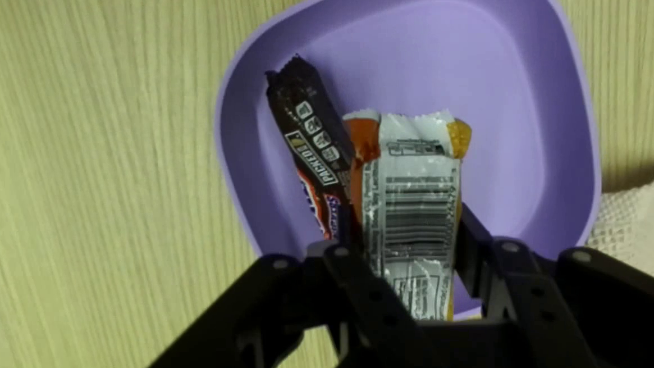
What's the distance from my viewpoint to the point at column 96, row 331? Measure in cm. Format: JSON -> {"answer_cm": 27.3}
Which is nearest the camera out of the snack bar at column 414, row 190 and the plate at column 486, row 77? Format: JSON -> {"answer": "snack bar"}
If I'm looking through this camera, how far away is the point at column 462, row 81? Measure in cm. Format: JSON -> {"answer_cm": 22.6}
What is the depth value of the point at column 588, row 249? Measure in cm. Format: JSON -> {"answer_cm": 12.3}
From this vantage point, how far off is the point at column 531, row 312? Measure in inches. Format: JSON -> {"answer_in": 3.5}
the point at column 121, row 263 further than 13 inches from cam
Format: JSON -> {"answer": false}
